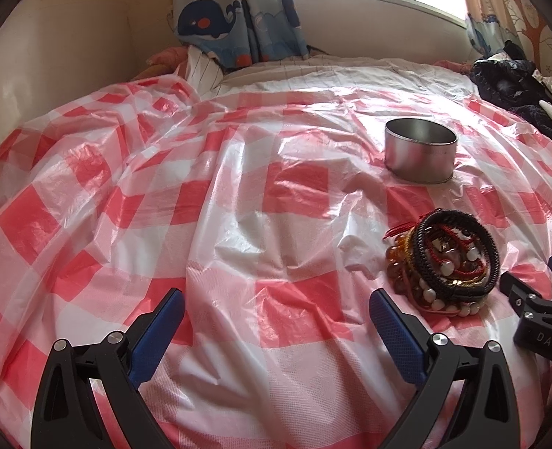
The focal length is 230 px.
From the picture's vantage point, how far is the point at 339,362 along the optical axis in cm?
9.2

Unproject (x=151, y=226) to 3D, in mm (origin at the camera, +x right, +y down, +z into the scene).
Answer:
(-123, 2, 201)

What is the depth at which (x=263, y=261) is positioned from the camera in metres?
0.156

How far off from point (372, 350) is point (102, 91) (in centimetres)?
58.7

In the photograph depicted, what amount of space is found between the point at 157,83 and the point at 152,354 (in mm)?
614

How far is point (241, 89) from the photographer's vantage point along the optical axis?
63.5 centimetres

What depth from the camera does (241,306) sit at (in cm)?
11.8

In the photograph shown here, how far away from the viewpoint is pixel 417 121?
252 millimetres

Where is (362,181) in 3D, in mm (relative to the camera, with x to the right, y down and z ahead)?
(82, -41, 203)

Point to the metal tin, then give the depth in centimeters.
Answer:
(420, 151), 20.0 centimeters

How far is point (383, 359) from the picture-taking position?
8.9cm

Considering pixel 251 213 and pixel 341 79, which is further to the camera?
pixel 341 79

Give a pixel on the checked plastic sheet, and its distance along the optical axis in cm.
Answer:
(240, 208), 18.6 cm

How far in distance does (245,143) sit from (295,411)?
25.6 cm

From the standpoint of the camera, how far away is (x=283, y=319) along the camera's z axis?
0.115 meters

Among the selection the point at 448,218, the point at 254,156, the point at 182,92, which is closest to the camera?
the point at 448,218

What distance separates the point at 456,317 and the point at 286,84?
2.381ft

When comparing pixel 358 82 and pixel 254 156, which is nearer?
pixel 254 156

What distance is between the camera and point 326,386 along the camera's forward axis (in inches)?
3.27
